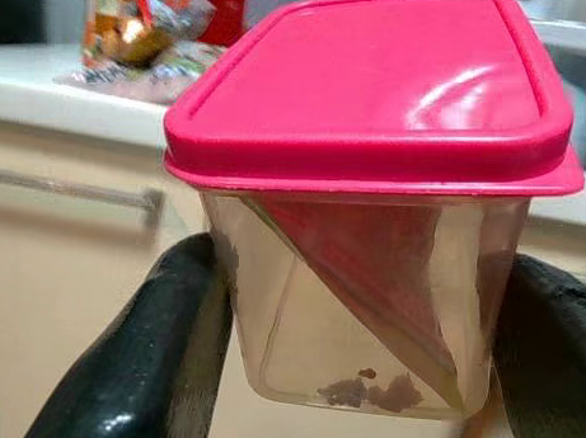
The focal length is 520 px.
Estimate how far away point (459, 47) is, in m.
0.104
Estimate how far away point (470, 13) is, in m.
0.123
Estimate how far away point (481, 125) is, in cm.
6.9
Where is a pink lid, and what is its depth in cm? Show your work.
Location: (422, 90)
Endpoints: (191, 88), (561, 88)
Size in pixels = 561 − 191 = 370 px
Actual size ≈ 6.3 cm
Distance from the camera = focal length × actual size / size in pixels = 520 × 6.3 / 370 = 8.9 cm
